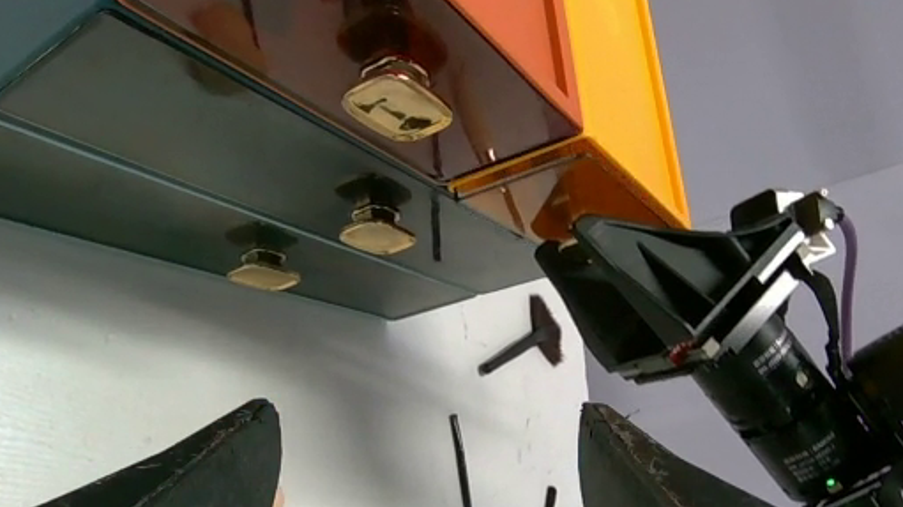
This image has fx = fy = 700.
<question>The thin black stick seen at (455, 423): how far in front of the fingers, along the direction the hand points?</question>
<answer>Approx. 0.233 m.</answer>
